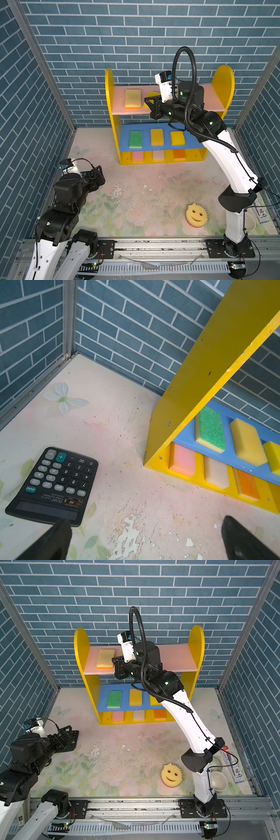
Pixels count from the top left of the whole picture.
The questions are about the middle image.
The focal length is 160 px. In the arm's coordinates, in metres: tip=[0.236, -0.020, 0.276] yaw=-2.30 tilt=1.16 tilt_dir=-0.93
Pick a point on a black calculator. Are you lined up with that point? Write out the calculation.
Black calculator: at (53, 486)
Spot straight below the gripper: (82, 550)
Gap right in the image ≈ -0.078 m
Gap up in the image ≈ 0.095 m
Image right, in the arm's axes = (cos(yaw), sin(yaw)) = (cos(-2.30), sin(-2.30)) = (-0.666, -0.746)
Image up, in the arm's axes = (-sin(yaw), cos(yaw)) = (0.746, -0.666)
Move = gap right × image right + gap up × image up = -0.078 × (-0.666, -0.746) + 0.095 × (0.746, -0.666) = (0.123, -0.005) m
Target = tip + move = (0.236, -0.020) + (0.123, -0.005) = (0.359, -0.025) m
Distance to move = √(0.123² + (-0.005)²) = 0.123 m
Lined up (within 0.02 m)? 0.123 ≥ 0.02, so no
